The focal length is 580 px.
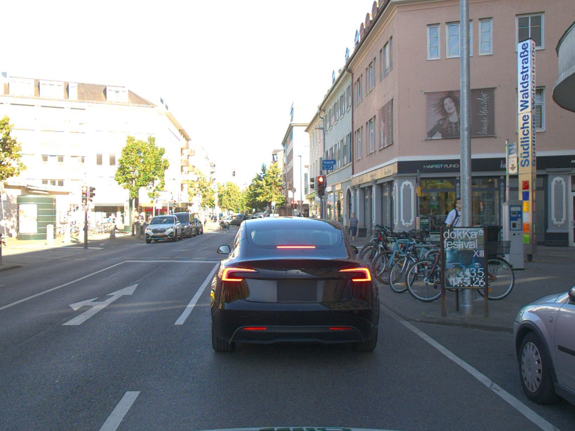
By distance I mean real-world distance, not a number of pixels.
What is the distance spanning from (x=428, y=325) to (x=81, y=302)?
5.91 meters

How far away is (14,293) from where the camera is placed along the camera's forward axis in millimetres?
11589

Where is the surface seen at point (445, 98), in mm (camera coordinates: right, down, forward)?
(7266, -5124, 26882)

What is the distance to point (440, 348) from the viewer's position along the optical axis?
6664 mm

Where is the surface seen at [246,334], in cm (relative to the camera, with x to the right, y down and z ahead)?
(-40, 110, 562)

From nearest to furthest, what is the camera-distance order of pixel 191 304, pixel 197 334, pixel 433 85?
1. pixel 197 334
2. pixel 191 304
3. pixel 433 85

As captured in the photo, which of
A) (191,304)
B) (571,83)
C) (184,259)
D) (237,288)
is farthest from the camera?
(184,259)

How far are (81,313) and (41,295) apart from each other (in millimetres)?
2855

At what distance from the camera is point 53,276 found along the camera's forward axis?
50.0ft

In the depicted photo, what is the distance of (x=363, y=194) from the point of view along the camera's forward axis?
37.5m

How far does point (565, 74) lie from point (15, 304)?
1040cm

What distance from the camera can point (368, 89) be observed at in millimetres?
34689

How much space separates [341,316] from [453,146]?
22.6 meters

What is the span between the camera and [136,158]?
43149mm

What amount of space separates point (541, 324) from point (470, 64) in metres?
4.89

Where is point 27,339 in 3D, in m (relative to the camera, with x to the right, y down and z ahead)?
(-3.17, 1.44, 7.01)

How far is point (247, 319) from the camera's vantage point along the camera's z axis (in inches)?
227

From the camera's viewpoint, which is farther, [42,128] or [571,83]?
[42,128]

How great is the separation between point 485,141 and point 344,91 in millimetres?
18921

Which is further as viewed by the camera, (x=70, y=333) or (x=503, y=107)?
(x=503, y=107)

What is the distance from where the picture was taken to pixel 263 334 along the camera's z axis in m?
5.69

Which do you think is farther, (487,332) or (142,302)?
(142,302)

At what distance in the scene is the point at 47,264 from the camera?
19512 millimetres
